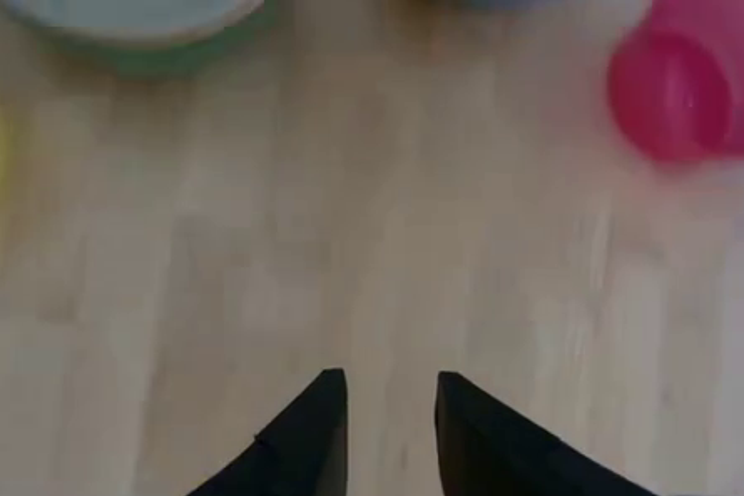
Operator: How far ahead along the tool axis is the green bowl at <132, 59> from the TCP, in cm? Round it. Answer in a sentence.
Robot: Depth-wise, along the approach, the green bowl at <132, 59> lies in front of the fingers by 18 centimeters.
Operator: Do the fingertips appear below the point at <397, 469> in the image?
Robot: No.
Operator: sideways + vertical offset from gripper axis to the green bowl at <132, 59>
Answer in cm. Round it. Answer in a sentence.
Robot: The in-plane displacement from the gripper axis to the green bowl at <132, 59> amounts to 10 centimeters left and 7 centimeters up.
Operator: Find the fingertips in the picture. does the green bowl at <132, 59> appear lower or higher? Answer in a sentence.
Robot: The green bowl at <132, 59> is higher in the picture.
